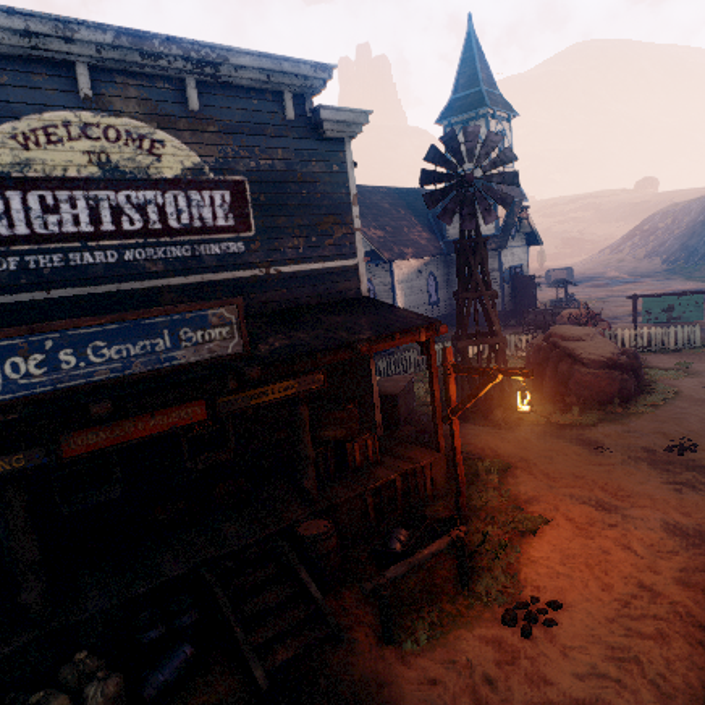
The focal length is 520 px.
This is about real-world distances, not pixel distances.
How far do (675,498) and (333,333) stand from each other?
7.16m

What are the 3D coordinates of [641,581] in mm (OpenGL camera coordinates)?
(4244, -3349, -7503)

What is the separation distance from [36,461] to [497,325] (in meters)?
12.0

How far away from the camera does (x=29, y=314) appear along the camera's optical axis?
7.85 meters

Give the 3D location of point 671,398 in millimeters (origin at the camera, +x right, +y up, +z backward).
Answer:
(9629, -1370, -15246)

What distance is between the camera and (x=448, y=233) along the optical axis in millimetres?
34524

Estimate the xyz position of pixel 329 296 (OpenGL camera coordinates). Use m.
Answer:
(-0.48, 1.20, -10.97)

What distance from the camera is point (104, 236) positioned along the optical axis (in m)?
8.37

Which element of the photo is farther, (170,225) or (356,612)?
(170,225)

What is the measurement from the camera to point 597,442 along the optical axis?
41.6 ft

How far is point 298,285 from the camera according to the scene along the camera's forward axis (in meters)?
10.5

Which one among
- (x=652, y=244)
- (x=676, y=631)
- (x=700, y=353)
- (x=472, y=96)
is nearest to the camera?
(x=676, y=631)

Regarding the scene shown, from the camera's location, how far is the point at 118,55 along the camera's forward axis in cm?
809

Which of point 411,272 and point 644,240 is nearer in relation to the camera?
point 411,272

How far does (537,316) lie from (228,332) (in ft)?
72.3

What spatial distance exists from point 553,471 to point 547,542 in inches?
115

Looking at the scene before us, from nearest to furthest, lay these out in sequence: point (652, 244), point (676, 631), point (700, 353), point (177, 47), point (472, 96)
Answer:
point (676, 631)
point (177, 47)
point (700, 353)
point (472, 96)
point (652, 244)

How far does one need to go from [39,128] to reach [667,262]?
220 ft

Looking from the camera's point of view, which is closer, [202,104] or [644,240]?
[202,104]

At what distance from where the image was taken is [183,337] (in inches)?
284

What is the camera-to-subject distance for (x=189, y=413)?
7.37 metres

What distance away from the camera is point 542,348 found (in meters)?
17.2

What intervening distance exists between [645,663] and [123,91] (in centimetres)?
1086
